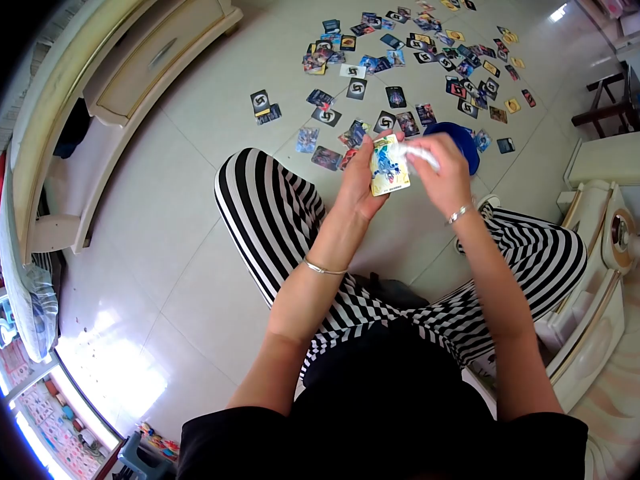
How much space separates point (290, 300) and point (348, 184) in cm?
17.8

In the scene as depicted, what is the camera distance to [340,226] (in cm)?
32.7

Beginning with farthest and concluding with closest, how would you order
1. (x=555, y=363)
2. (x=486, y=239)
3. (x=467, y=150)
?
1. (x=467, y=150)
2. (x=555, y=363)
3. (x=486, y=239)

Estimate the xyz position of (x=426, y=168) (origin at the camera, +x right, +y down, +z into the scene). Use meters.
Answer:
(0.138, -0.095, 0.291)

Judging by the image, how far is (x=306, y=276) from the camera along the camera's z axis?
335 millimetres

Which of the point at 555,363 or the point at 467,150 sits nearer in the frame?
the point at 555,363

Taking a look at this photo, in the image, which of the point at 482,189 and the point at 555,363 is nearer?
the point at 555,363

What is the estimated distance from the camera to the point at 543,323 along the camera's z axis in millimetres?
444

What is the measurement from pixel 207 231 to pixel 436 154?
730 mm

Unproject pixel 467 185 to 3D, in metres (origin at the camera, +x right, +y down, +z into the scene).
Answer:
(0.190, -0.073, 0.272)

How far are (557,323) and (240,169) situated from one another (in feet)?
2.73

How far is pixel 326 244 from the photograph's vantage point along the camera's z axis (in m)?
0.33

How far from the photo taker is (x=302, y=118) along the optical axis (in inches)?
28.04

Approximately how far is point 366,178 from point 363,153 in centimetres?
3.9

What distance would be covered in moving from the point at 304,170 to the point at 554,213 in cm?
103.8

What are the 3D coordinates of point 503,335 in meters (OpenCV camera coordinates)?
(0.259, 0.138, 0.259)

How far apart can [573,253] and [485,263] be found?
8.13 inches

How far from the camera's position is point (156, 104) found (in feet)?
2.40

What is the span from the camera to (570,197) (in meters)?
0.57

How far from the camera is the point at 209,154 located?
0.73 metres

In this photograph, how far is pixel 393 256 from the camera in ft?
2.38

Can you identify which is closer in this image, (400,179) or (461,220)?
(461,220)

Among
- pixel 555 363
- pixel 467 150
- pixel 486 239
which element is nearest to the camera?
pixel 486 239
